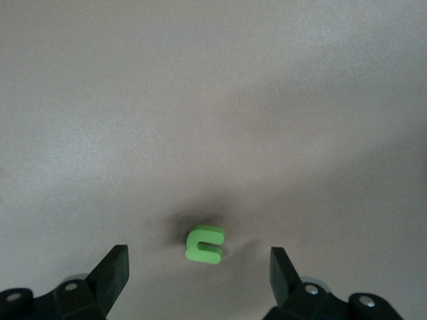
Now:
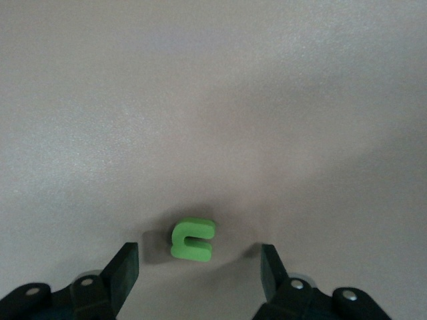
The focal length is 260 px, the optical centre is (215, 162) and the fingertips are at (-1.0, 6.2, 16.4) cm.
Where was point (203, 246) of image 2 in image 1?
[213, 250]
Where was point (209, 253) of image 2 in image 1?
[219, 256]
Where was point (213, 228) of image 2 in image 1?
[223, 234]
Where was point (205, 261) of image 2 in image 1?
[215, 263]
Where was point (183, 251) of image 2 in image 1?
[196, 254]
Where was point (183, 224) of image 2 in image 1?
[197, 231]
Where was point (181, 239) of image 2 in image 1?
[194, 243]
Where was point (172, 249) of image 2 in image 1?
[186, 252]
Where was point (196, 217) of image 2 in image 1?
[207, 223]
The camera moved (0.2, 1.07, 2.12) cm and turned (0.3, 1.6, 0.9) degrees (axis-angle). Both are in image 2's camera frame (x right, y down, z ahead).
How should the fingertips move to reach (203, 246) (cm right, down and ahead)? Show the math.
In image 1: (213, 250)
Lens distortion: small
Without the rotation = (213, 250) rotated by (-0.3, -1.6, -0.9) degrees = (207, 252)
Parallax in y = 252 - 246 = 6 px, too small to triangulate
Depth by eye ~ 15.0 cm
Right of the camera = (x - centre x) * depth / focal length = (203 - 215) * 15.0 / 260 = -0.7 cm
Down from the camera = (y - centre y) * depth / focal length = (246 - 162) * 15.0 / 260 = 4.8 cm
Offset = (right, down, depth) - fingertips = (-0.7, 4.8, 15.0) - (-1.0, 6.2, 16.4) = (0.3, -1.4, -1.4) cm
Between the fingers? maybe
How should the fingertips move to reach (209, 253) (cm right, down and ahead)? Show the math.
In image 1: (219, 256)
Lens distortion: small
Without the rotation = (219, 256) rotated by (-0.3, -1.6, -0.9) degrees = (213, 258)
Parallax in y = 258 - 253 = 5 px, too small to triangulate
Depth by eye ~ 14.8 cm
Right of the camera = (x - centre x) * depth / focal length = (209 - 215) * 14.8 / 260 = -0.3 cm
Down from the camera = (y - centre y) * depth / focal length = (253 - 162) * 14.8 / 260 = 5.2 cm
Offset = (right, down, depth) - fingertips = (-0.3, 5.2, 14.8) - (-1.0, 6.2, 16.4) = (0.7, -1.0, -1.6) cm
Between the fingers? maybe
